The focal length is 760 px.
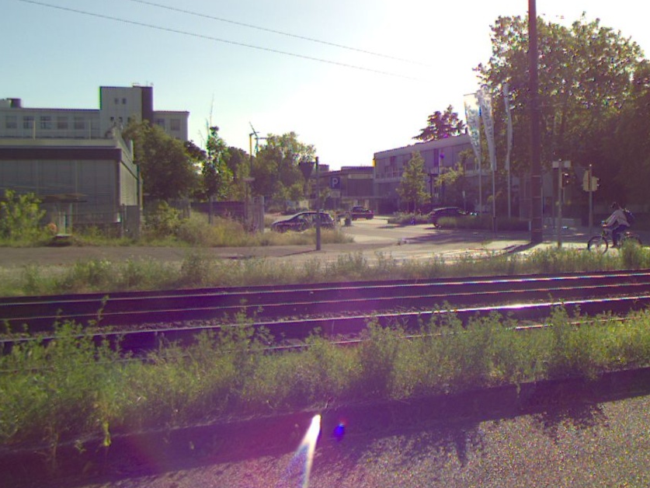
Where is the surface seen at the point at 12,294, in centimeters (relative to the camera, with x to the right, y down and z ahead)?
(-432, 65, 1139)

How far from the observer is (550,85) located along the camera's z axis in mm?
66072

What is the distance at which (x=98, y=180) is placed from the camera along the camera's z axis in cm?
4579

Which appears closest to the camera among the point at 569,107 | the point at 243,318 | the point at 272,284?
the point at 243,318

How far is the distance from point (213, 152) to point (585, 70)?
36273 millimetres

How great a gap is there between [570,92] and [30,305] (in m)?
53.2

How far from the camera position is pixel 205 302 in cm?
1153

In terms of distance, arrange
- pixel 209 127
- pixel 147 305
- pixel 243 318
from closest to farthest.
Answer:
pixel 243 318, pixel 147 305, pixel 209 127

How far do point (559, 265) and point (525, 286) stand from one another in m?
3.70

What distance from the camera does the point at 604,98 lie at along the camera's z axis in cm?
6005

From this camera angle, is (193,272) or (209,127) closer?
(193,272)

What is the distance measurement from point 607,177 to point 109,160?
111ft

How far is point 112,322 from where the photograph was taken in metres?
8.91

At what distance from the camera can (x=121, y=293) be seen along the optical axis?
11261mm

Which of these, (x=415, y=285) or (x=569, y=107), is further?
(x=569, y=107)

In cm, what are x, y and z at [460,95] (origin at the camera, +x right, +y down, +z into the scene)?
(1066, -1115, 5838)

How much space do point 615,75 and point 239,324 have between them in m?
55.1

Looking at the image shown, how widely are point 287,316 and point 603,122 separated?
173 ft

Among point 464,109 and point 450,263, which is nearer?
point 450,263

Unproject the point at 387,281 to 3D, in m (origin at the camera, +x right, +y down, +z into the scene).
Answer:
(1.09, 0.60, 12.96)

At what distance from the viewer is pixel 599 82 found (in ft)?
201

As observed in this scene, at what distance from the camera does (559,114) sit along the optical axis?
197ft

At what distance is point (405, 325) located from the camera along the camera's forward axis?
9243mm
